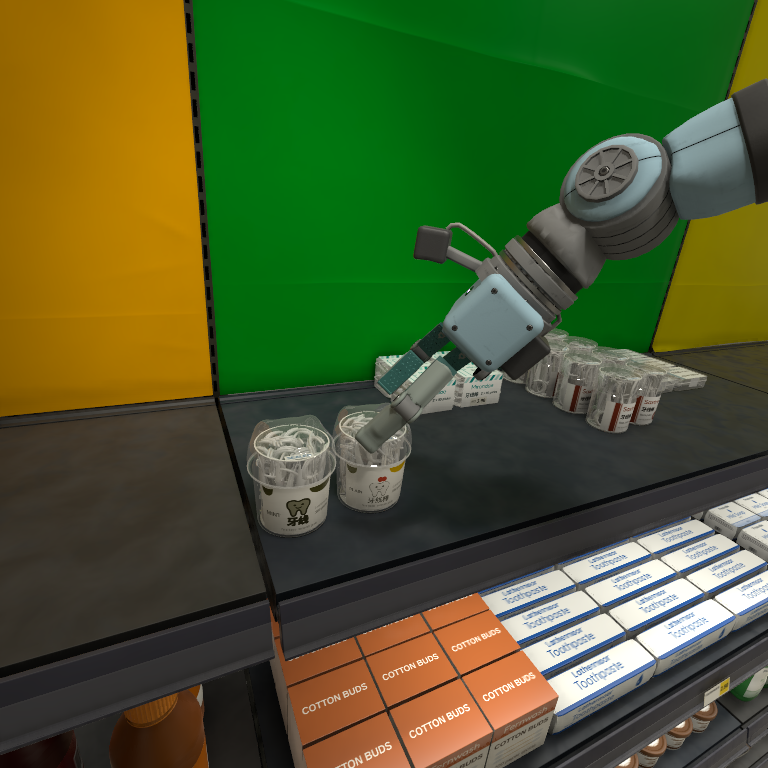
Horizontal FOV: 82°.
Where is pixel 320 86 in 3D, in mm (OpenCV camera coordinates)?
(-74, -349, 520)

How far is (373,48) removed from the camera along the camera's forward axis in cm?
52.8

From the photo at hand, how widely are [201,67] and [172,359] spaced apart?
0.326 metres

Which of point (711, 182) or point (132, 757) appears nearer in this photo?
point (711, 182)

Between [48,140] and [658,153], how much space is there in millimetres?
533

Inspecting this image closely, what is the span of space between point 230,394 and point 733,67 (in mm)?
1022

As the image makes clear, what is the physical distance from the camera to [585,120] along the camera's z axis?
0.691 metres

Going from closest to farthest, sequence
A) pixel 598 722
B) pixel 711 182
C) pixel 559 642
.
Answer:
pixel 711 182
pixel 598 722
pixel 559 642

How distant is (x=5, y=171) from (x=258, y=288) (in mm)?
264

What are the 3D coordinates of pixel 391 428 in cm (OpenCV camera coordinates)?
(0.6, 3.3, 32.6)

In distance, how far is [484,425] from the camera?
584 mm

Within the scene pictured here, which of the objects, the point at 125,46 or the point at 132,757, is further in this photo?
the point at 125,46

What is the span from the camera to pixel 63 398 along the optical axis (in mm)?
525

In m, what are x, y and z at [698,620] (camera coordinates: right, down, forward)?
(0.471, 0.354, 0.664)

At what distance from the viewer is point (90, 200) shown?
0.468 m

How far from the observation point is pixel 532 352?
0.326 meters

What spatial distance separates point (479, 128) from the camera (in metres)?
0.622

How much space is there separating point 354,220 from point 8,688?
54.8 centimetres

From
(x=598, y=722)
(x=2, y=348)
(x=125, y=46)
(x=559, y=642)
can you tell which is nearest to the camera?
(x=125, y=46)

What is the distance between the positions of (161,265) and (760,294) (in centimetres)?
131.2

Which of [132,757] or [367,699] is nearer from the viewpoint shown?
[132,757]

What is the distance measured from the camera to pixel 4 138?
0.423m

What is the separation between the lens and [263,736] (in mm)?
512
